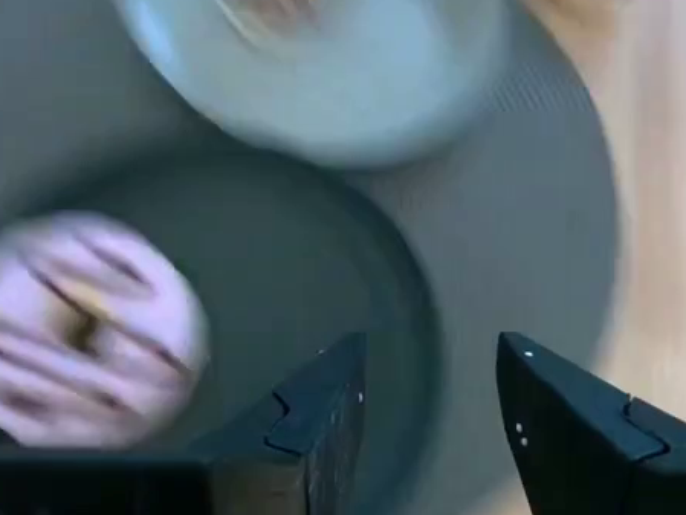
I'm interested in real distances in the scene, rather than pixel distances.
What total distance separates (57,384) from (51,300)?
3.2 centimetres

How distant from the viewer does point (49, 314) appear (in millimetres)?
189

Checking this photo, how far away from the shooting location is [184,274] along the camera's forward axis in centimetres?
23.1

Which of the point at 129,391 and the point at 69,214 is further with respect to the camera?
the point at 69,214

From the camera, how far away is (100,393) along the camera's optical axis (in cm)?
18.3

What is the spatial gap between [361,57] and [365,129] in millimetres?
46

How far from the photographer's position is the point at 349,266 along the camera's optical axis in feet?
0.805

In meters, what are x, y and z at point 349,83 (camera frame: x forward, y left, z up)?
(0.273, -0.004, 0.095)

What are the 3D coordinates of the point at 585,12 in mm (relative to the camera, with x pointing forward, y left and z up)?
(327, -165, 166)

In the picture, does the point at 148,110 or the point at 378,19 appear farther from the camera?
the point at 378,19

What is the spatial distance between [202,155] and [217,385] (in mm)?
113

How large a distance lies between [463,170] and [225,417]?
0.584 ft

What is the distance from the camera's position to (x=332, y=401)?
7.3 centimetres

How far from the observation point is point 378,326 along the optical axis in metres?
0.237

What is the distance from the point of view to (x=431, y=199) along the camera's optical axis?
0.877 ft

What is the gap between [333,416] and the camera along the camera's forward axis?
7.5cm

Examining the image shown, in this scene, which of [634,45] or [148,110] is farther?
[634,45]

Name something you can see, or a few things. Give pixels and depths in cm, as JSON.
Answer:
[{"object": "pink donut", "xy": [72, 333], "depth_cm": 18.8}]
